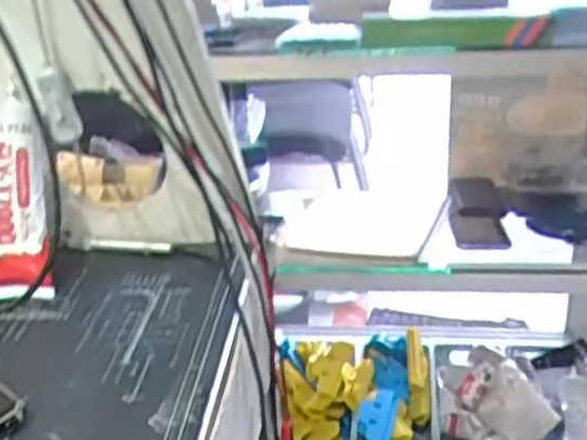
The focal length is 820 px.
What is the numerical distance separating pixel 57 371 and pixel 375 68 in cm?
65.8

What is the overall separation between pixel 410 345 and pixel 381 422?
18.9cm

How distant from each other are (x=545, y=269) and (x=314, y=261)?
0.937 ft

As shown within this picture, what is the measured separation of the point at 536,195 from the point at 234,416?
30.06 inches

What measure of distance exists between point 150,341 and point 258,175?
0.792 metres

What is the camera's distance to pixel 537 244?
1078 millimetres

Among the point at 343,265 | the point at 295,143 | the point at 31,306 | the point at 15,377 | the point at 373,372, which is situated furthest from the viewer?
the point at 295,143

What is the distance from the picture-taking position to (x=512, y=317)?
2.030 meters

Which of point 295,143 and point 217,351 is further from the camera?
point 295,143

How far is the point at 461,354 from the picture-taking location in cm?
125.9

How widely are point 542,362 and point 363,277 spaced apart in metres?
0.356

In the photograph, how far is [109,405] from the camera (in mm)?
491

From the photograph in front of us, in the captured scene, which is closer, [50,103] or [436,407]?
[50,103]

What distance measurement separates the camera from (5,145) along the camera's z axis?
0.613 metres

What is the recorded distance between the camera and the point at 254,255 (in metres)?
0.633

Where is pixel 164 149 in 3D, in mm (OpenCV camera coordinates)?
(-101, -55, 643)

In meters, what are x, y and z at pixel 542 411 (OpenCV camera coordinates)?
(0.323, 0.248, 1.055)

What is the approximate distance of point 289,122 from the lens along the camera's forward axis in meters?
2.202

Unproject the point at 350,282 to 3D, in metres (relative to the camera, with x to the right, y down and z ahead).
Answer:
(0.074, 0.082, 1.068)

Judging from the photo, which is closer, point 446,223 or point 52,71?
point 52,71

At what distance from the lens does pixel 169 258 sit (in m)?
0.660

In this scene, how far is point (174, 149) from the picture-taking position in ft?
2.105

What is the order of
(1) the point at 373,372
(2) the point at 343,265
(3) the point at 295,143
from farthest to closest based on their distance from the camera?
(3) the point at 295,143
(1) the point at 373,372
(2) the point at 343,265
